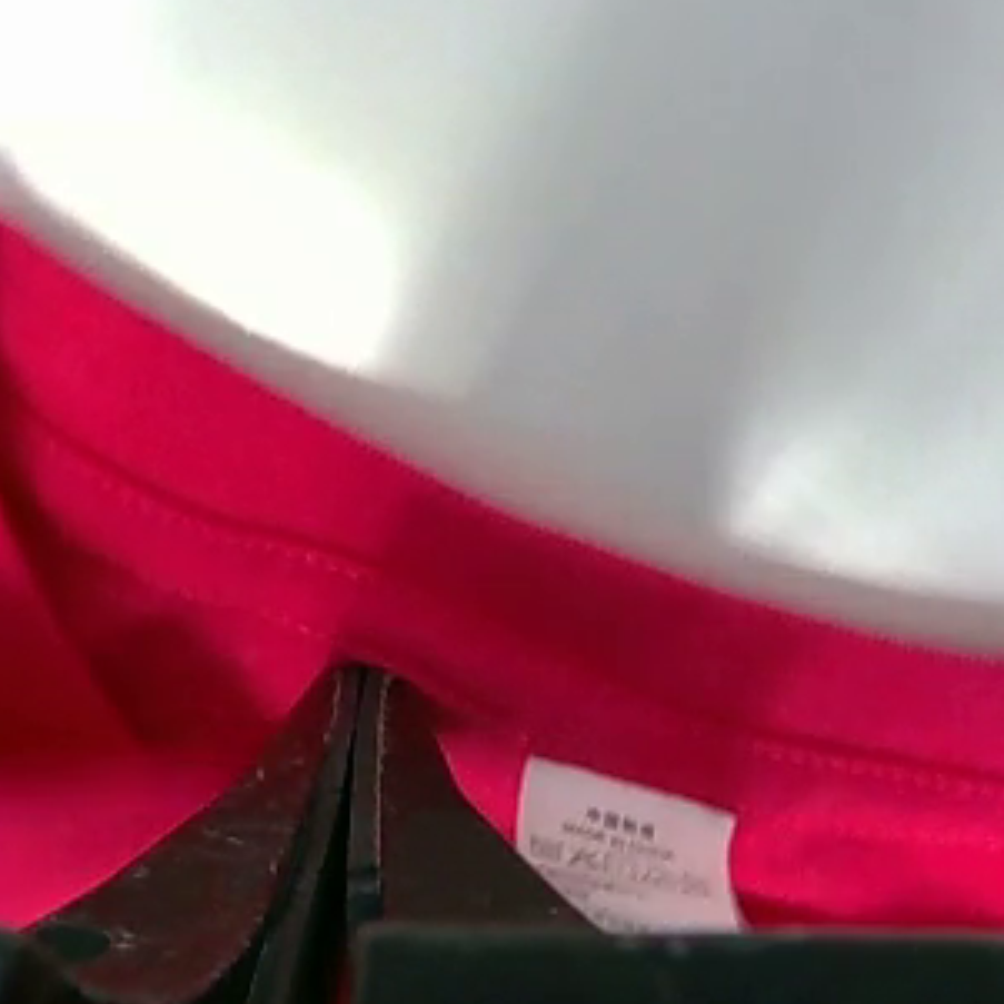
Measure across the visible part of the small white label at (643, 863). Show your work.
True size ≈ 2.4 cm
Edge pixels: (514, 826), (732, 889)
Apparent size = √((732 − 514)² + (889 − 826)²) = 227 px
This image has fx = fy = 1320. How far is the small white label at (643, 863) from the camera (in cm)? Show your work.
Distance = focal length × true size ÷ apparent size = 1320 × 2.4 ÷ 227 = 14.0 cm
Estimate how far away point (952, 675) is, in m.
0.133
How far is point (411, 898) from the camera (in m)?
0.084
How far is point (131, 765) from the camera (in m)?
0.152
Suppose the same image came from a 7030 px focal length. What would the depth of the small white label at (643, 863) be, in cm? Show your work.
Distance = focal length × true size ÷ apparent size = 7030 × 2.4 ÷ 227 = 74.3 cm
